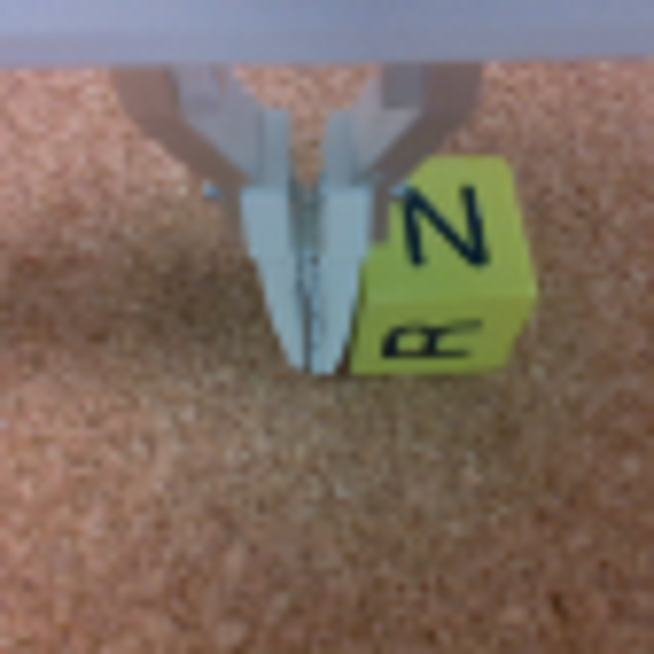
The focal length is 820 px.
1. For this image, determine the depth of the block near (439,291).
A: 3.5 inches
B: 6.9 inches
B
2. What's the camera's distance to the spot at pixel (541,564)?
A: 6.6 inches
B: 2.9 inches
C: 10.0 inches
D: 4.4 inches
A
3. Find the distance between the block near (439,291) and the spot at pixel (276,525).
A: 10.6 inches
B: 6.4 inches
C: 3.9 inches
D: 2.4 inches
D
